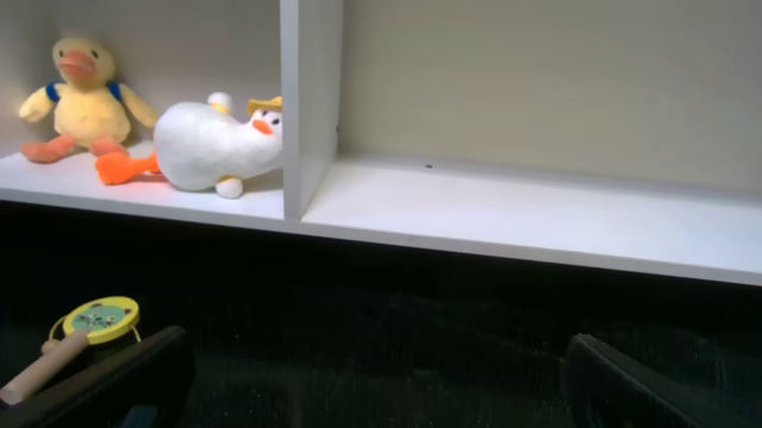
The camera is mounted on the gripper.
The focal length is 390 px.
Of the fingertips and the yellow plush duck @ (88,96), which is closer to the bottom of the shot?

the fingertips

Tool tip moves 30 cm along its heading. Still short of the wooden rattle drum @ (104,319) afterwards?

no

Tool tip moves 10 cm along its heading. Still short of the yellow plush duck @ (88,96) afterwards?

yes

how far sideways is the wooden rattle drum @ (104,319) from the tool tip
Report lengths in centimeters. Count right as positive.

-22

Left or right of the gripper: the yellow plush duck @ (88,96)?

left

